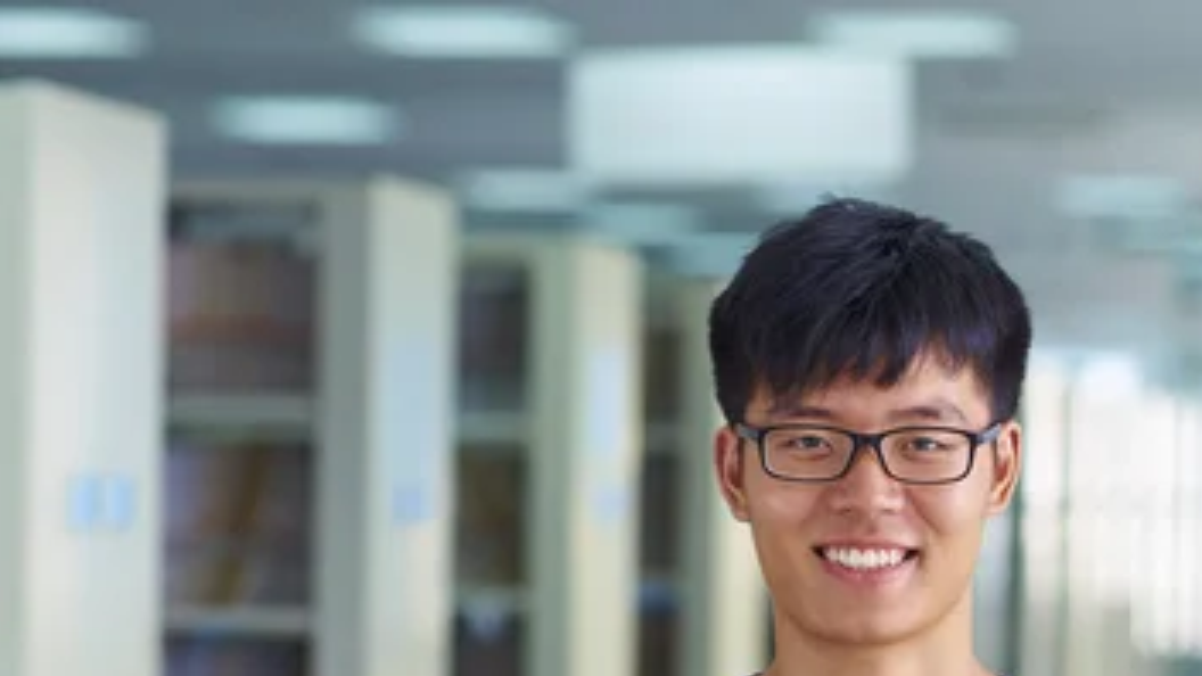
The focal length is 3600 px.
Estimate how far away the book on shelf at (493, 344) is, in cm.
749.6
